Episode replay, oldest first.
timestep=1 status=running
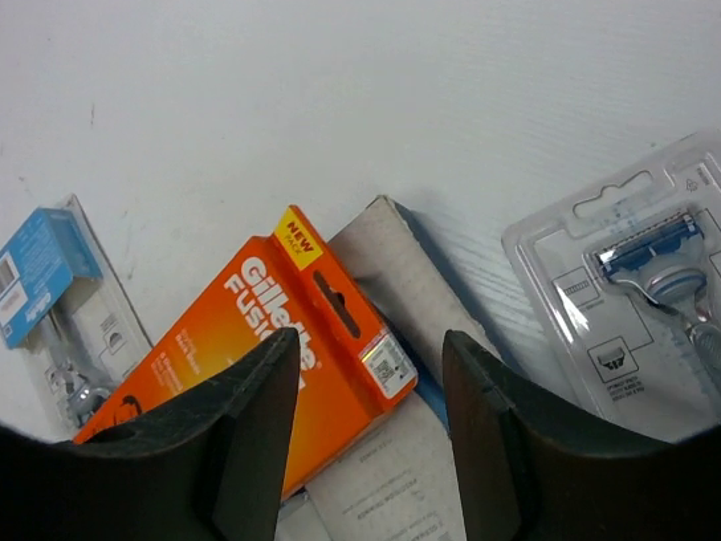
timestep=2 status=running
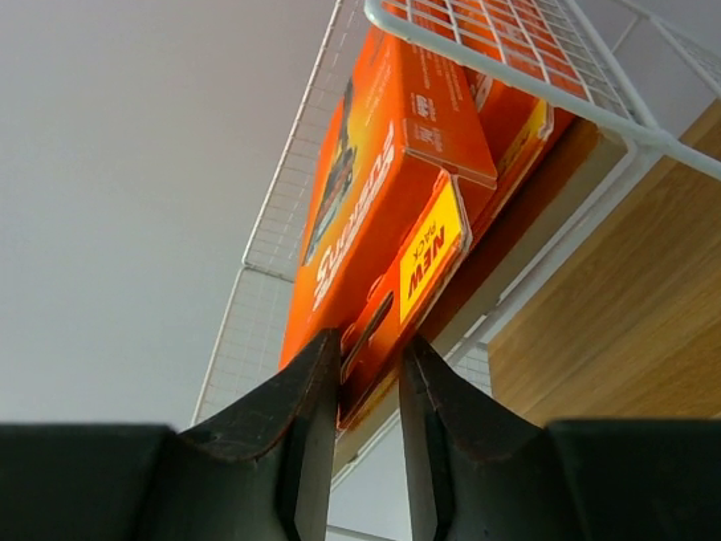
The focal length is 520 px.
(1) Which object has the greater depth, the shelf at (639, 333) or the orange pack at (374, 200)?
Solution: the shelf
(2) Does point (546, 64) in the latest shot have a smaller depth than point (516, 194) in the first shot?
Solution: yes
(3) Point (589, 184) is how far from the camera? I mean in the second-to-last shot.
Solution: approx. 0.241 m
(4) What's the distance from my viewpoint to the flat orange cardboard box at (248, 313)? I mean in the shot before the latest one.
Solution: approx. 0.240 m
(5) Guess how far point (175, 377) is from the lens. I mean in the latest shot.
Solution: approx. 0.582 m
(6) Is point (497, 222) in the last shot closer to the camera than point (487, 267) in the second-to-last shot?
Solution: yes
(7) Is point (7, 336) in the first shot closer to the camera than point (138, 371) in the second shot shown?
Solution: yes
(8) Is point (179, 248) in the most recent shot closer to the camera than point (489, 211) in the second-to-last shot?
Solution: no
